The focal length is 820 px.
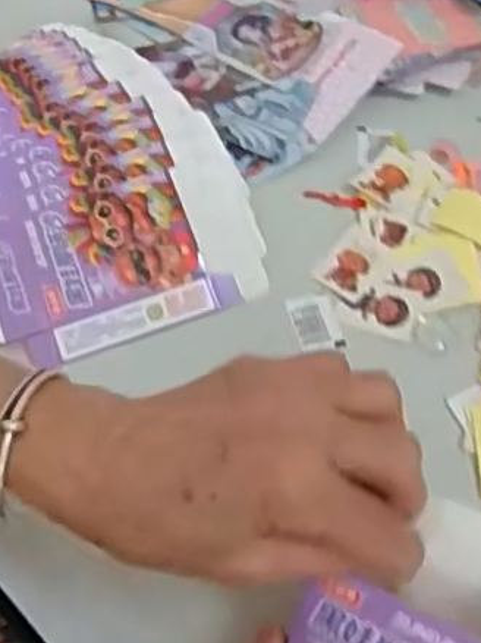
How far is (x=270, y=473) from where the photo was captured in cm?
26.4

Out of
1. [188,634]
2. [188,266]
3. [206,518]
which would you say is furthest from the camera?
[188,266]

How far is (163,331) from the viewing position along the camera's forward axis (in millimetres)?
437

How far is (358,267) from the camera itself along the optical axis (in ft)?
1.505

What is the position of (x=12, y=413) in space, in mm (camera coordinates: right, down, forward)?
(-79, 31, 283)

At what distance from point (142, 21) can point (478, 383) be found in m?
0.320

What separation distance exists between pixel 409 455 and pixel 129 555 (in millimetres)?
101

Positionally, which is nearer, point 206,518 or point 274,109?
point 206,518

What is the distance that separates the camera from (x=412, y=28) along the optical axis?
0.519m

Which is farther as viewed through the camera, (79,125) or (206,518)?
(79,125)

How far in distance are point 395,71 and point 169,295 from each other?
0.686ft

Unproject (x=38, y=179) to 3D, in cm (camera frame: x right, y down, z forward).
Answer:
(-11.3, -7.9, 44.5)

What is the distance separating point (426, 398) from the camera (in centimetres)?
42.6

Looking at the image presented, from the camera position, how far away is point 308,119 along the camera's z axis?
0.498 meters

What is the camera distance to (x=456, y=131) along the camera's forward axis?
1.660ft

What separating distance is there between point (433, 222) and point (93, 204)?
19.0cm

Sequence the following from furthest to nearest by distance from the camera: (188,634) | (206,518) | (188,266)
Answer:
(188,266)
(188,634)
(206,518)

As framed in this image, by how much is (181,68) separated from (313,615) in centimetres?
34.6

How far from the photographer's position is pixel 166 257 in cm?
44.2

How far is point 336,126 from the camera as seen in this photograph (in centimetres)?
49.7

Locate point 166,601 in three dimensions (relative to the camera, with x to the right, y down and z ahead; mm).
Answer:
(-35, 124, 390)

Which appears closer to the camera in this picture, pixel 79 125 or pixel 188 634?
pixel 188 634

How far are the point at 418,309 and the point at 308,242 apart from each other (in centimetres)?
7.0
